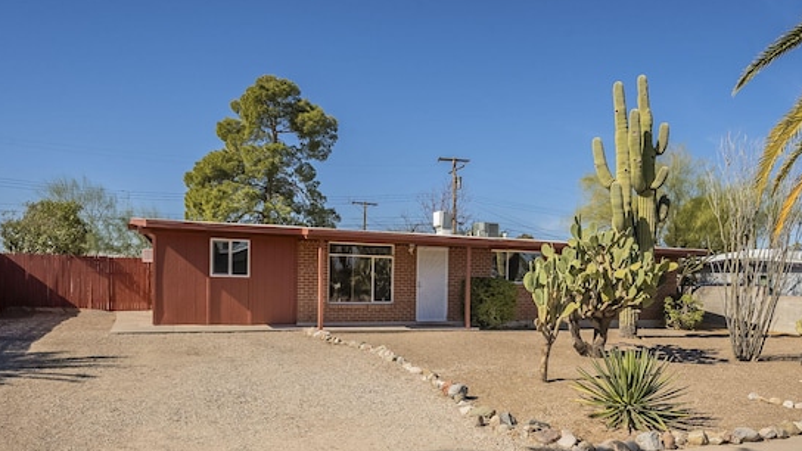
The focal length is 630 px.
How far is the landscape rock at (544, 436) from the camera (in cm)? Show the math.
Opposite edges: (532, 437), (560, 435)
Actual size ≈ 29.3 cm
Size in the image = √((560 - 532)² + (437 - 435)²) = 28 px
Depth = focal length · actual size / size in the image = 630 · 29.3 / 28 = 659.2 cm
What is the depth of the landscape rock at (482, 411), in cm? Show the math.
Opposite edges: (467, 411), (494, 413)
Actual size ≈ 32.0 cm
Size in the image = √((494 - 467)² + (413 - 411)²) = 27 px
Depth = focal length · actual size / size in the image = 630 · 32.0 / 27 = 746.7 cm
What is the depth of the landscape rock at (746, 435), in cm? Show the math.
Opposite edges: (731, 440), (761, 437)
Actual size ≈ 33.4 cm
Size in the image = √((761 - 731)² + (440 - 437)²) = 30 px
Depth = focal length · actual size / size in the image = 630 · 33.4 / 30 = 701.4 cm
